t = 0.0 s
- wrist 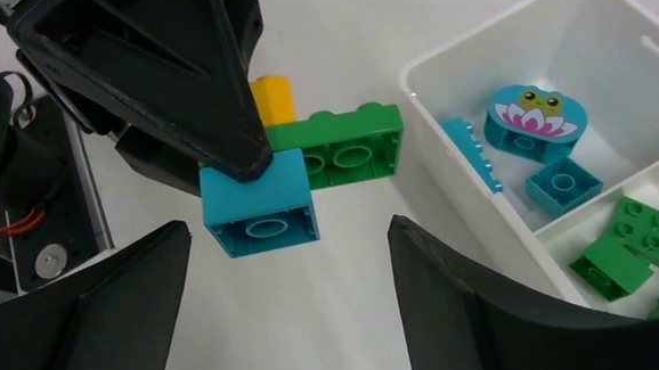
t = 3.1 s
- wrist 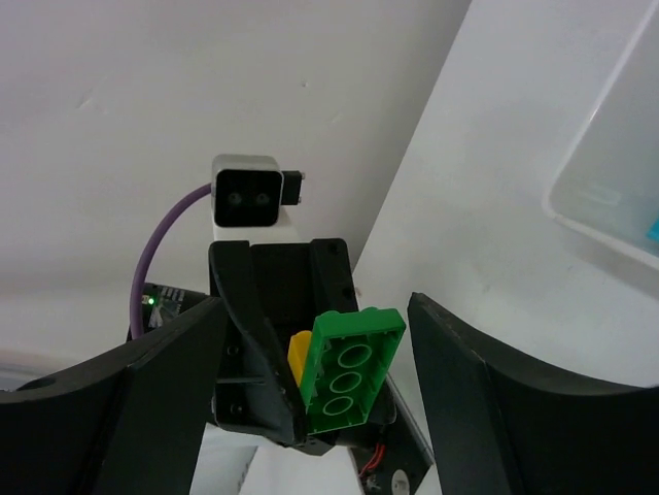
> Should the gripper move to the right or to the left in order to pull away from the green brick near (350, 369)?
left
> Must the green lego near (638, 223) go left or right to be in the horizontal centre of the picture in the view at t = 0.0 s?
left
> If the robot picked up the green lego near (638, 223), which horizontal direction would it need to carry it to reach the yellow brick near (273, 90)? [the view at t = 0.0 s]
left
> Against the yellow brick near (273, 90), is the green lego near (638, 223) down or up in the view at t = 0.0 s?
down
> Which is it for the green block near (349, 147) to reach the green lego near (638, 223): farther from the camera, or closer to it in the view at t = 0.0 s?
farther
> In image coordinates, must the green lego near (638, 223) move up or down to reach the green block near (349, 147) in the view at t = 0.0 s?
up
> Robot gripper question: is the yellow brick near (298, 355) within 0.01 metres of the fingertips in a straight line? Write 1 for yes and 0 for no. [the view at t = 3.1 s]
0
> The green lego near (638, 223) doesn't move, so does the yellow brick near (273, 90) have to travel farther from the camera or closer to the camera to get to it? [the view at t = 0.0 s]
farther
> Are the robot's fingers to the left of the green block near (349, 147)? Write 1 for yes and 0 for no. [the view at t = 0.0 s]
1
